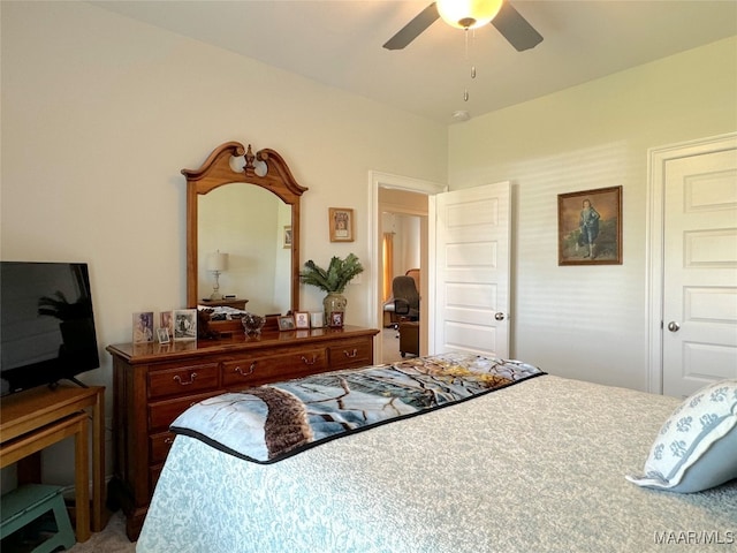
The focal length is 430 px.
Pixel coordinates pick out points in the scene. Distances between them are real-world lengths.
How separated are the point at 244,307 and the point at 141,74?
1.52 meters

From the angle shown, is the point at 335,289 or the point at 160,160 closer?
the point at 160,160

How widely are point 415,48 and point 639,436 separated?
255cm

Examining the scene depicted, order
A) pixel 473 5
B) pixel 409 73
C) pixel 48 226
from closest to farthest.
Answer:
pixel 473 5 < pixel 48 226 < pixel 409 73

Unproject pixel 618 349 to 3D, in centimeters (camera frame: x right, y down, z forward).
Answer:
(186, 54, 321)

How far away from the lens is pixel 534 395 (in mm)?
1652

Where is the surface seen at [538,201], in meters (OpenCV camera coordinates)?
(1.44, -0.64, 3.67)

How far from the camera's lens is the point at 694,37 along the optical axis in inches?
106

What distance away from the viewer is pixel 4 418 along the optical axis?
1.64m

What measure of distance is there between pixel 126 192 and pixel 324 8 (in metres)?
1.51

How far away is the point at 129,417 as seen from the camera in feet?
6.98

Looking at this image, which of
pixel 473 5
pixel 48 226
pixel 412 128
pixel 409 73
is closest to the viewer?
pixel 473 5

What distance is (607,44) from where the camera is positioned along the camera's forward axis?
9.05 feet

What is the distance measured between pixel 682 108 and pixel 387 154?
2.14 m

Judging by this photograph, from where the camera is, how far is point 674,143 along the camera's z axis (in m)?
2.94

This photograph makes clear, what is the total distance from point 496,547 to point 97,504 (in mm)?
2110

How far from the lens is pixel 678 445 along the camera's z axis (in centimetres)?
95

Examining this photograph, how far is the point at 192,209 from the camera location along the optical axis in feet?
8.71

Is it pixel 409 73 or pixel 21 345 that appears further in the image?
pixel 409 73

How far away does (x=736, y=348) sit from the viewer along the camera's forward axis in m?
2.70

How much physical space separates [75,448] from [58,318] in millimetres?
612

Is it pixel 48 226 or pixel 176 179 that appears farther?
pixel 176 179

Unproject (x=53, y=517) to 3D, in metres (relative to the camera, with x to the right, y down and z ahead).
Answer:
(-1.51, 1.15, 2.07)
